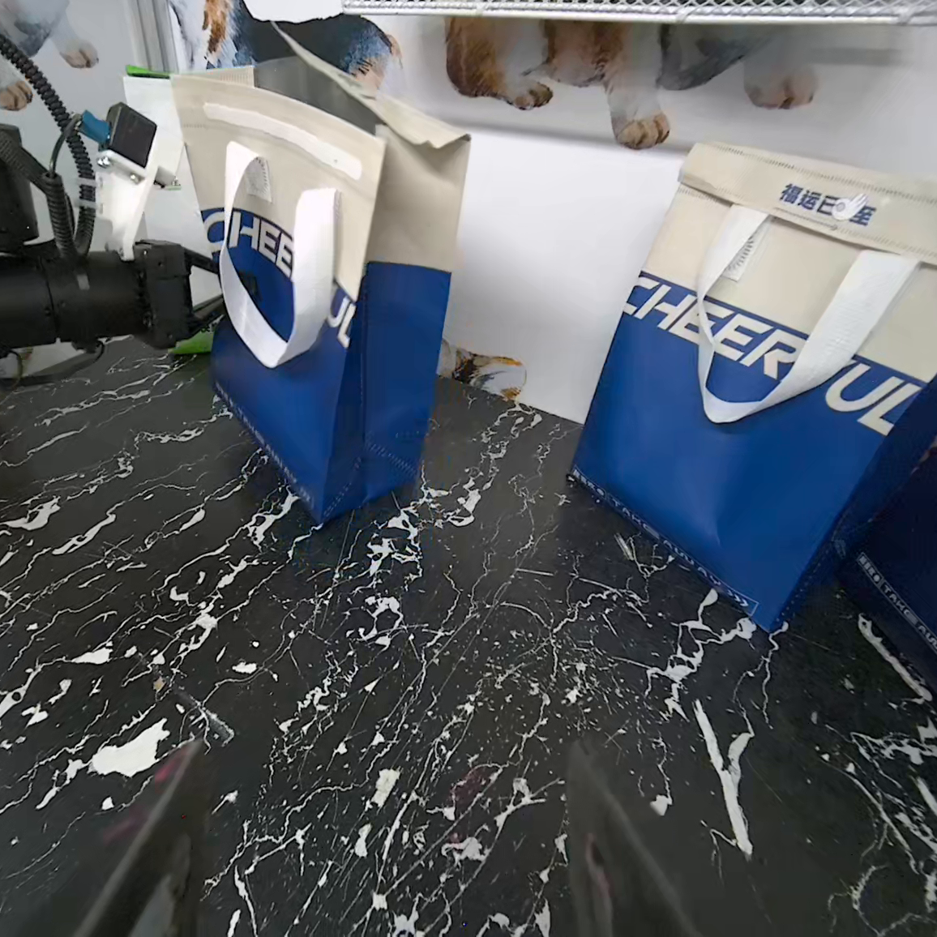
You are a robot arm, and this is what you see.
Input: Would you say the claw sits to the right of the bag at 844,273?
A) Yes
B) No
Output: B) No
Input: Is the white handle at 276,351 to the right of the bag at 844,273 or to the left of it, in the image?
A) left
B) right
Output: A) left
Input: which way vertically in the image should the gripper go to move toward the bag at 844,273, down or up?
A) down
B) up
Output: B) up
